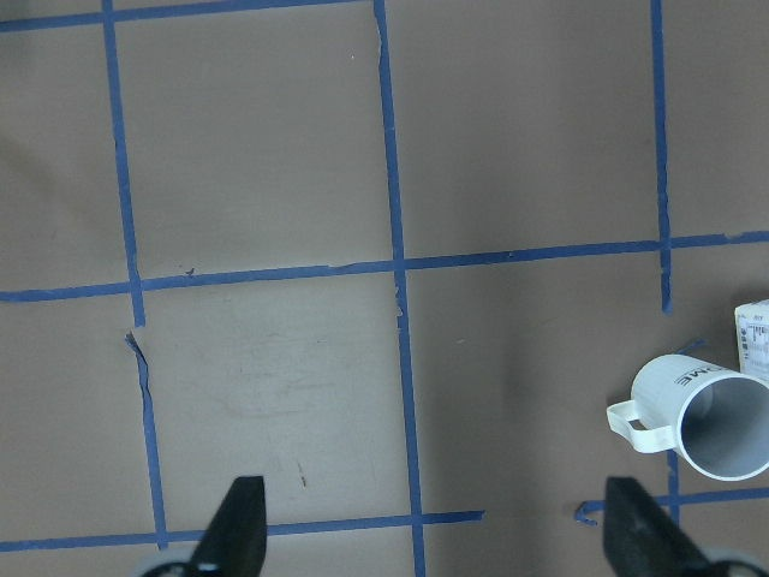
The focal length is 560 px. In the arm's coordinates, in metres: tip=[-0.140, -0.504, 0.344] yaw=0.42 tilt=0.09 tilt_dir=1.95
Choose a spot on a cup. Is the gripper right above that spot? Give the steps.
Cup: at (703, 415)
Spot straight below the gripper: (403, 344)
Gap right in the image ≈ 0.272 m
Gap up in the image ≈ -0.069 m
Image right, in the arm's axes = (cos(yaw), sin(yaw)) = (cos(0.42), sin(0.42)) = (0.913, 0.408)
Image up, in the arm's axes = (-sin(yaw), cos(yaw)) = (-0.408, 0.913)
Move = gap right × image right + gap up × image up = 0.272 × (0.913, 0.408) + (-0.069) × (-0.408, 0.913) = (0.276, 0.048) m
Target = tip + move = (-0.140, -0.504) + (0.276, 0.048) = (0.136, -0.456) m
Length of the move = √(0.276² + 0.048²) = 0.280 m
Lined up (within 0.02 m)? 0.280 ≥ 0.02, so no
